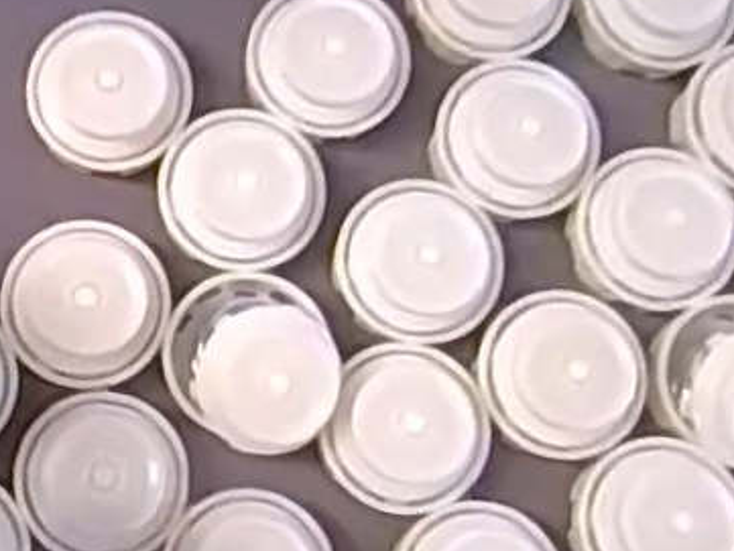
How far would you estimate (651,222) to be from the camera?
53.1cm

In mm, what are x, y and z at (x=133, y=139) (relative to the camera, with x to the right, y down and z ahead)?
(-87, -51, 487)

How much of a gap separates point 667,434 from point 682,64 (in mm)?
144

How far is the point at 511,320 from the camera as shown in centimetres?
50.6

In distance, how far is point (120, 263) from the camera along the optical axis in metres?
0.471

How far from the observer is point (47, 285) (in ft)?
1.526

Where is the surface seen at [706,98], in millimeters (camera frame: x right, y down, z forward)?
(126, -68, 551)

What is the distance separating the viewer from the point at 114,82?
484mm

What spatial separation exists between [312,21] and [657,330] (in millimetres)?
181

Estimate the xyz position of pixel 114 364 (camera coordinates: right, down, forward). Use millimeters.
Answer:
(-91, 33, 474)

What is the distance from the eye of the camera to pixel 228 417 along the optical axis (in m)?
0.472

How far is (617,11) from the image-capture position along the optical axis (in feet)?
1.800

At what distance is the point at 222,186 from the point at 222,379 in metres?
0.071

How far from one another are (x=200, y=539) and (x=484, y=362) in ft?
0.406

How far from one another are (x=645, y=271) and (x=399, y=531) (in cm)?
13.6

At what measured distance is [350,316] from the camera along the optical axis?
522 millimetres

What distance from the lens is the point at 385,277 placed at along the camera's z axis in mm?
501
